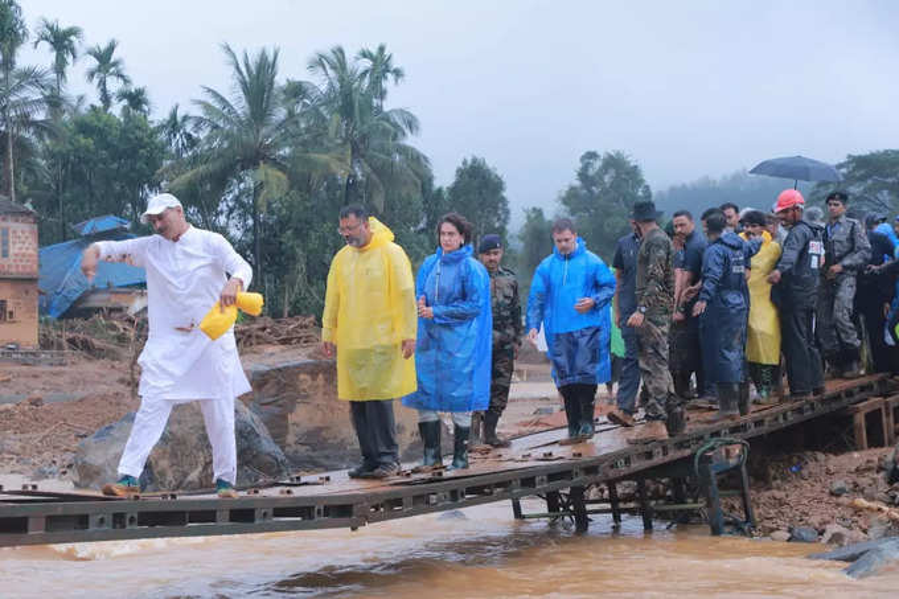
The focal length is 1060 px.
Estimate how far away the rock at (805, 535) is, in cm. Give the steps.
Opposite edges: (789, 533), (818, 535)
True size ≈ 22.8 cm
Size in the image = √((818 − 789)² + (535 − 533)²) = 29 px
Depth = focal length × true size / size in the image = 1060 × 22.8 / 29 = 833.4 cm
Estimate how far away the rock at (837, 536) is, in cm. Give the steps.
Opposite edges: (821, 537), (851, 537)
True size ≈ 23.0 cm
Size in the image = 851 − 821 = 30 px
Depth = focal length × true size / size in the image = 1060 × 23.0 / 30 = 812.7 cm
